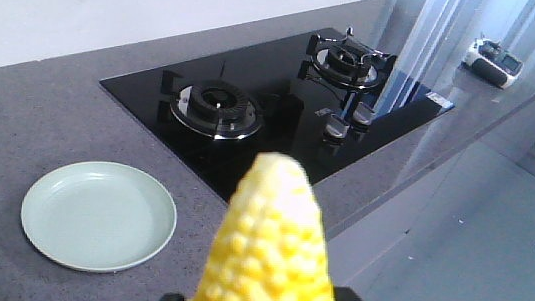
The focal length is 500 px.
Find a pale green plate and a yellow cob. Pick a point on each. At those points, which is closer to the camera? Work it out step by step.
Pale green plate: pixel (99, 216), depth ≈ 68.2 cm
Yellow cob: pixel (264, 232), depth ≈ 9.6 cm
Depths: 9.6 < 68.2
Closer: yellow cob
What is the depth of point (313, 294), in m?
0.098
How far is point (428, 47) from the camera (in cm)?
145.8
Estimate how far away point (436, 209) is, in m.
1.494
